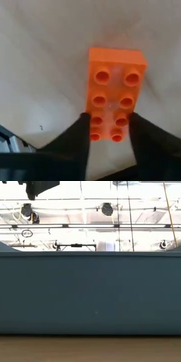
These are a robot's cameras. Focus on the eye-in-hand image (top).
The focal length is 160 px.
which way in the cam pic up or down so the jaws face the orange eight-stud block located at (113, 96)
up
